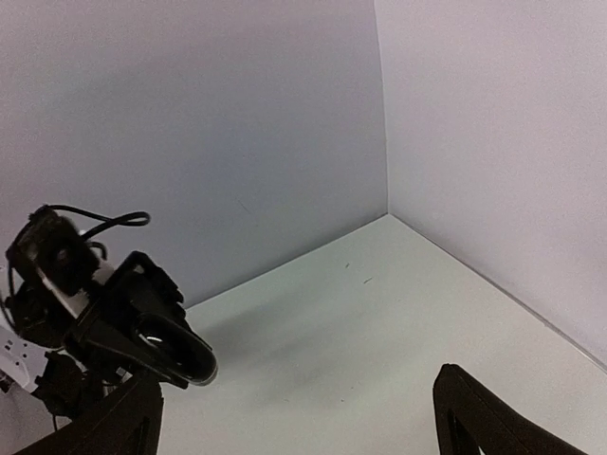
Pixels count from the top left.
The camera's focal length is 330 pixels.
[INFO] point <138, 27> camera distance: 395 millimeters
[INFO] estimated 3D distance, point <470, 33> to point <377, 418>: 611 millimeters
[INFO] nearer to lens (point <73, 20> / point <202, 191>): point <73, 20>
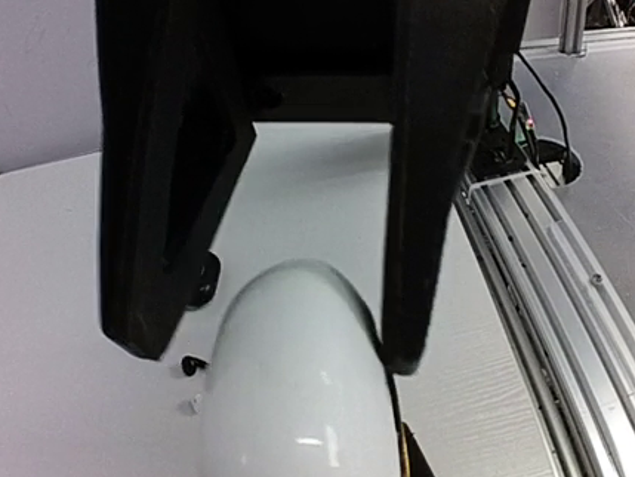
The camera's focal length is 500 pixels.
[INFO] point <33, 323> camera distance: 523 millimeters
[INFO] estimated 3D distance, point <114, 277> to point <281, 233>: 496 millimeters
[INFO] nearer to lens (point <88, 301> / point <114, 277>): point <114, 277>
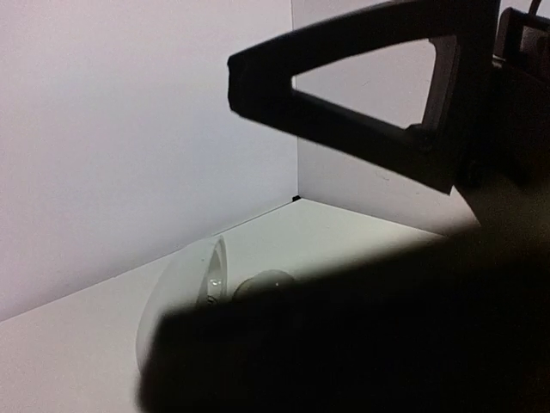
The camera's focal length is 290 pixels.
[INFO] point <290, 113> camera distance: 69 millimeters
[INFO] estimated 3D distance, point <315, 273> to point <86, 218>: 477 millimeters
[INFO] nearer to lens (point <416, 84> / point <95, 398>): point <95, 398>
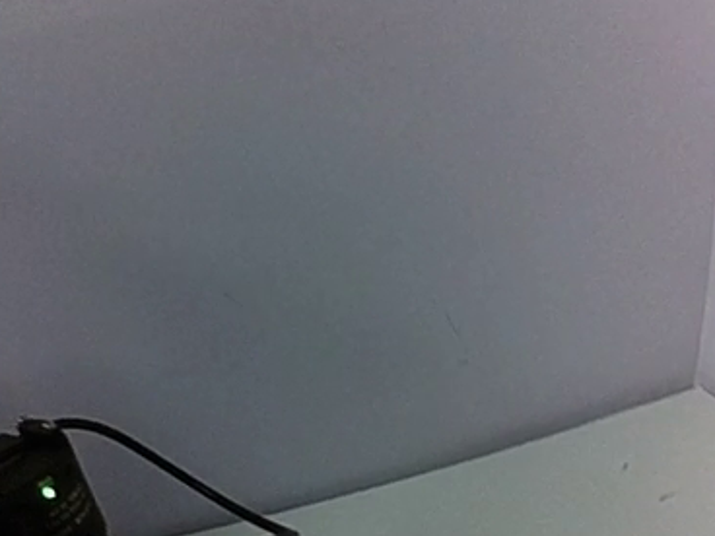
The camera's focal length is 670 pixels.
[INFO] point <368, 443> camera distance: 666 millimeters
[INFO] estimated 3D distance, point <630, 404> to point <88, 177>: 668 millimeters
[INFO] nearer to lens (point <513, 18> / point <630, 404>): point <513, 18>
